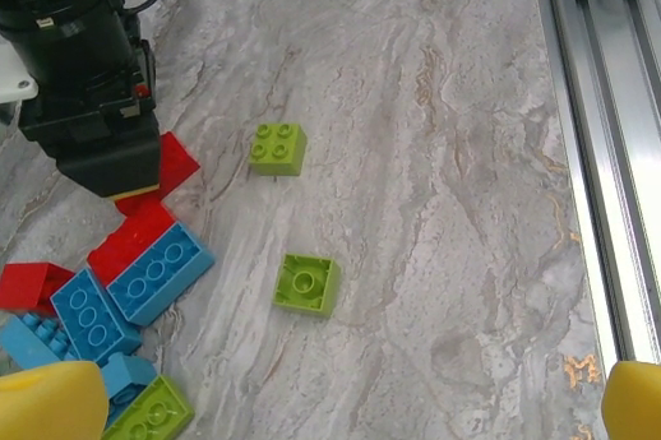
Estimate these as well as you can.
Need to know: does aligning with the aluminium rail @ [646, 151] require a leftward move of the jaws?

No.

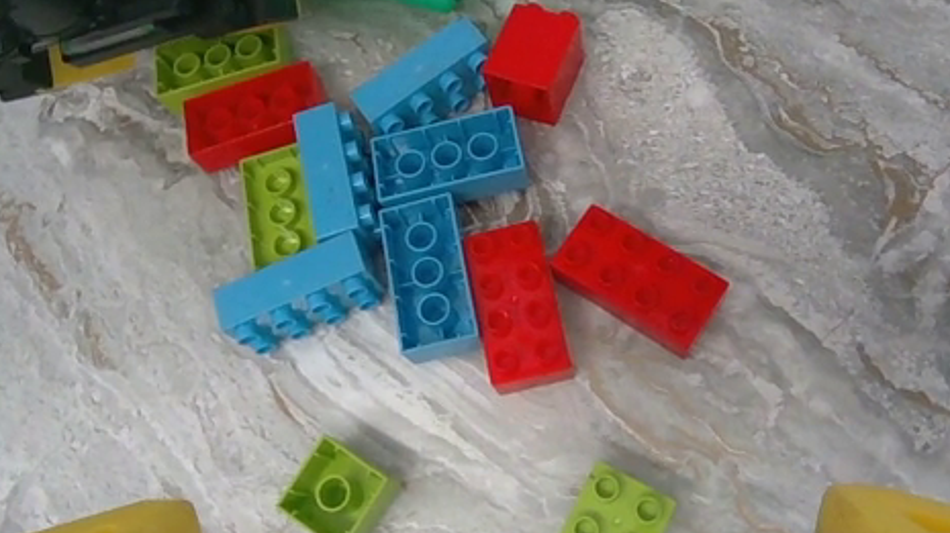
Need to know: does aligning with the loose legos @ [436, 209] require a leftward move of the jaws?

Yes.

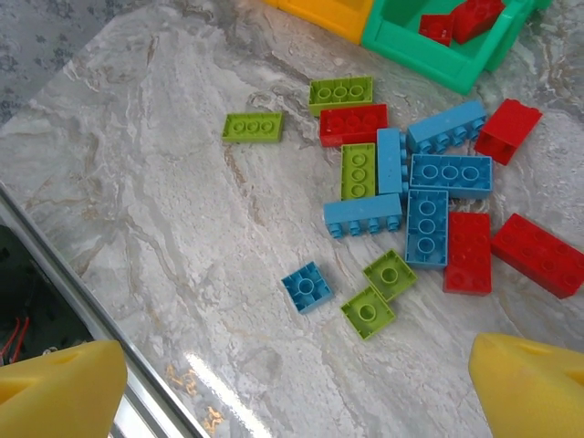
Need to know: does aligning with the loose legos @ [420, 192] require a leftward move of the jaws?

No.

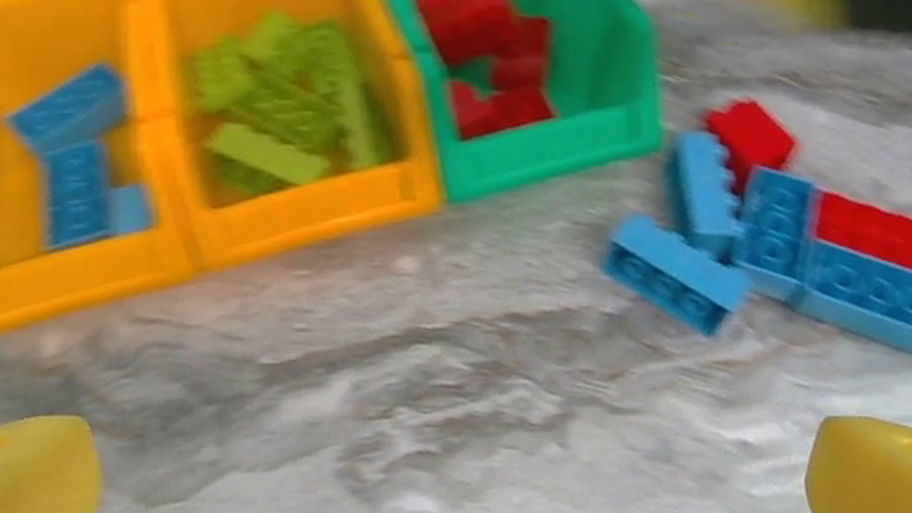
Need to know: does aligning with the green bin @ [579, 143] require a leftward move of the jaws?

No.

